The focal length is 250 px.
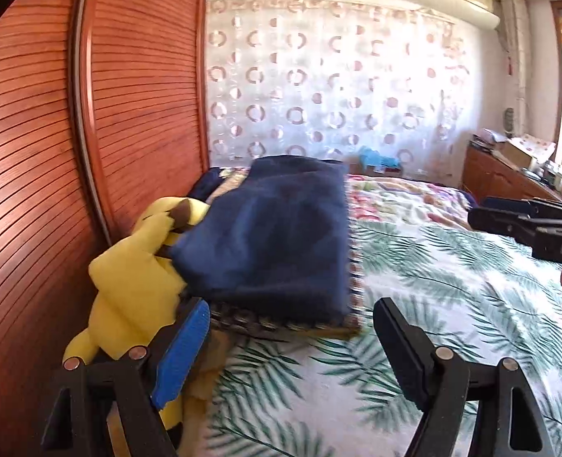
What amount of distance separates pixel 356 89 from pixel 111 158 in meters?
1.750

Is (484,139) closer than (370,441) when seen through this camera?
No

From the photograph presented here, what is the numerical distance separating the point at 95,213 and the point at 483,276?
2.485 ft

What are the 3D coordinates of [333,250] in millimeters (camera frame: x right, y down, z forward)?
(45, 19, 213)

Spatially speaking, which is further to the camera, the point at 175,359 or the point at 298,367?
the point at 298,367

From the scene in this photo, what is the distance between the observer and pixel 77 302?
0.412 m

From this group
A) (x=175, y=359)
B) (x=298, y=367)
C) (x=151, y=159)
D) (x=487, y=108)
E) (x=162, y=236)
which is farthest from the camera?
(x=487, y=108)

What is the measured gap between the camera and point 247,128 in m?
1.902

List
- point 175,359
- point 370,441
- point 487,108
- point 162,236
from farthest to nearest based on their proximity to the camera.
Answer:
1. point 487,108
2. point 162,236
3. point 370,441
4. point 175,359

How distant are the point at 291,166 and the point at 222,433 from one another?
13.05 inches

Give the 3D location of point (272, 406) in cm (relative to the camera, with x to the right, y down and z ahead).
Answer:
(-0.8, 13.7, 16.1)

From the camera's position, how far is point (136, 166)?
2.015ft

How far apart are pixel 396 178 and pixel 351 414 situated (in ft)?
4.430

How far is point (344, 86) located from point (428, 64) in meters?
0.741

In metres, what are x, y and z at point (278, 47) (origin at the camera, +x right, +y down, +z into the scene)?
(-0.034, -1.348, 1.548)

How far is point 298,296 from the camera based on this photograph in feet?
0.587

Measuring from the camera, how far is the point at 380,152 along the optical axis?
187.5 centimetres

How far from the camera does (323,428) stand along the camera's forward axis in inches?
5.67

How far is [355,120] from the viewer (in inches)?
70.30

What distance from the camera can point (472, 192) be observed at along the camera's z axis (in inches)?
67.05

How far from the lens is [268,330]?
0.190 metres

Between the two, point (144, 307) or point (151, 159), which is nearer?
point (144, 307)

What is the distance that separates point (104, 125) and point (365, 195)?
3.453ft
